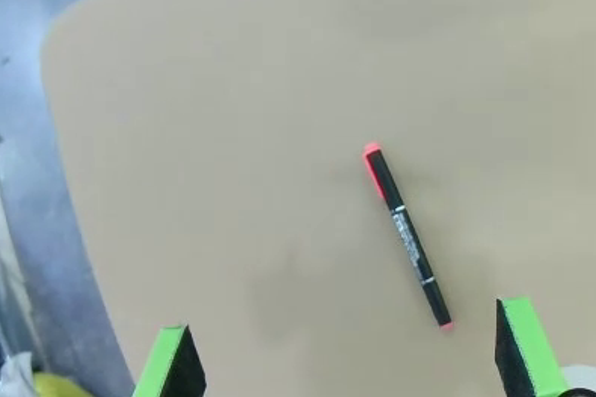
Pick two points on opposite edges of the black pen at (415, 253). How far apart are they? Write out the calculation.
Real span ≈ 13.8 cm
Edges: (368, 145), (449, 329)
Span in pixels = √((449 - 368)² + (329 - 145)²) = 201 px
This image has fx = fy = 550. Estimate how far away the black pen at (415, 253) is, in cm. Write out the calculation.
Distance = focal length × real span / span in pixels = 550 × 13.8 / 201 = 37.8 cm
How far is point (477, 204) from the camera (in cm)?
37.0
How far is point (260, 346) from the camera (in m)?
0.385
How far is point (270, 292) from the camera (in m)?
0.387
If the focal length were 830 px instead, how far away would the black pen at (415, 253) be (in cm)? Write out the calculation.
Distance = focal length × real span / span in pixels = 830 × 13.8 / 201 = 57.0 cm
